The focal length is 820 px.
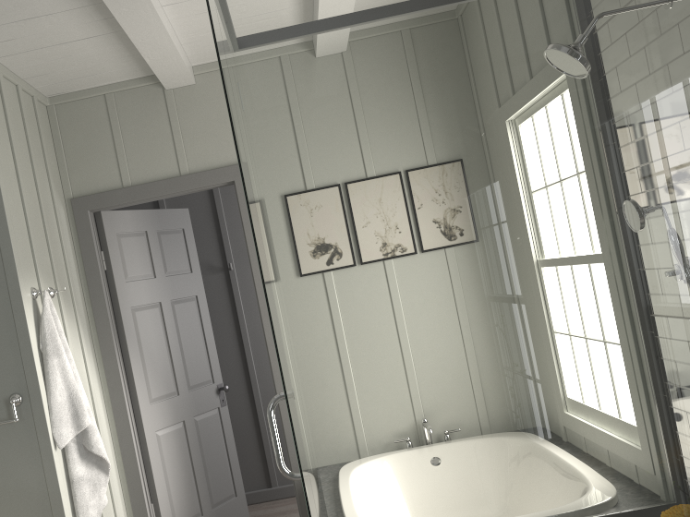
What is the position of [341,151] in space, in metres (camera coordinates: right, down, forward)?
(-0.01, -0.21, 1.65)

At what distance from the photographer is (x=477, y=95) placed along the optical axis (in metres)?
1.67

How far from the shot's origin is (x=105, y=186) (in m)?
4.48

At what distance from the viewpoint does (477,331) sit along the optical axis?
1655mm

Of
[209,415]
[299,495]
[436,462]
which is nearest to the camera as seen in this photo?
[436,462]

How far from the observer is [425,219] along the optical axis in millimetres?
1658

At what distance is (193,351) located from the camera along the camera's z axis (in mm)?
5004

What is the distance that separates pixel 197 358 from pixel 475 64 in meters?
3.69

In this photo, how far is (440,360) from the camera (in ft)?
5.41

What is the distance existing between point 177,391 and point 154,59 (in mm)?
1977

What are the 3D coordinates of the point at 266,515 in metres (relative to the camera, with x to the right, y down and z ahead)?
(-0.52, 1.72, 5.39)

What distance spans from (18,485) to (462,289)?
2577 millimetres

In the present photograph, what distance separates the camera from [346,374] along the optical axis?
1.64 metres

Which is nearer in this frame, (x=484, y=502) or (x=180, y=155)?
(x=484, y=502)

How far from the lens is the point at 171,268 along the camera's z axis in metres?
4.97

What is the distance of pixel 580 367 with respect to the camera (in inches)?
65.5

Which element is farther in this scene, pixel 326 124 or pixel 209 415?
pixel 209 415

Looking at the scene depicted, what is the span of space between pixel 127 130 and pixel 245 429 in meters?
2.38

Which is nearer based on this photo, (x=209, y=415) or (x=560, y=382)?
(x=560, y=382)

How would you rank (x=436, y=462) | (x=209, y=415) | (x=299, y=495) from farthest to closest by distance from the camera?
1. (x=209, y=415)
2. (x=299, y=495)
3. (x=436, y=462)

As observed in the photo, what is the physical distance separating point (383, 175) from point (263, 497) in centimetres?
453

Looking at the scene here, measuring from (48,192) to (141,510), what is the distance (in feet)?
5.98

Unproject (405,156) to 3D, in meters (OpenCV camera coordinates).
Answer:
(0.12, -0.20, 1.66)
